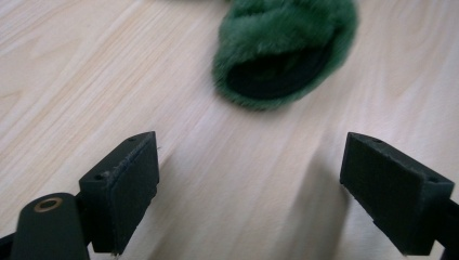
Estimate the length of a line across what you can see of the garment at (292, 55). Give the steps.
True size ≈ 5.9 cm
Opposite edges: (214, 55), (346, 55)
Size in pixels = 346 - 214 = 132 px
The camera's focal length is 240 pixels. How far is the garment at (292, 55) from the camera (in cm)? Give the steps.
Depth = focal length × true size / size in pixels = 240 × 5.9 / 132 = 10.7 cm
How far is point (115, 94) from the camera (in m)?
0.12
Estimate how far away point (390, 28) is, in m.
0.14
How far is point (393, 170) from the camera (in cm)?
6.9
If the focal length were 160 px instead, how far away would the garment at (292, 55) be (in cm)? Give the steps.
Depth = focal length × true size / size in pixels = 160 × 5.9 / 132 = 7.2 cm
